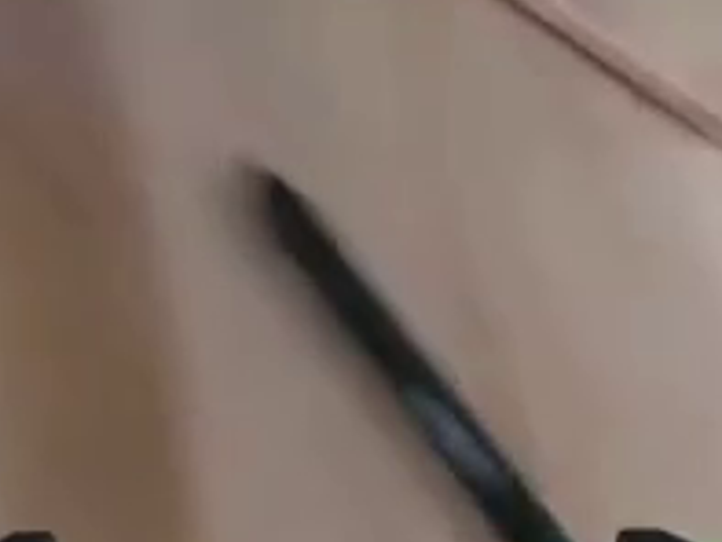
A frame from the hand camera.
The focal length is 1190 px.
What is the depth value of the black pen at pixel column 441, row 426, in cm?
Maybe 24.1 cm.
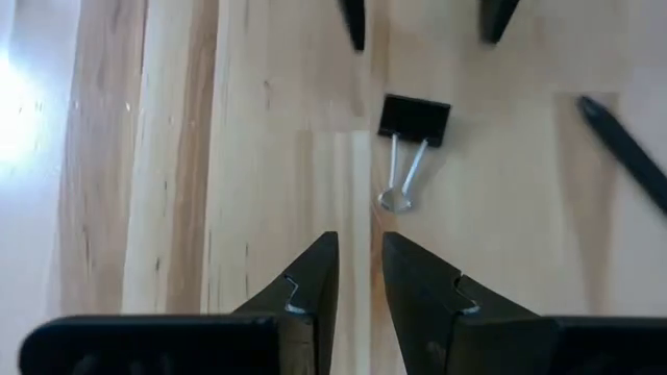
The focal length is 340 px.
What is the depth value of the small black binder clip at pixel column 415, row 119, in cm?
Maybe 17.7 cm.
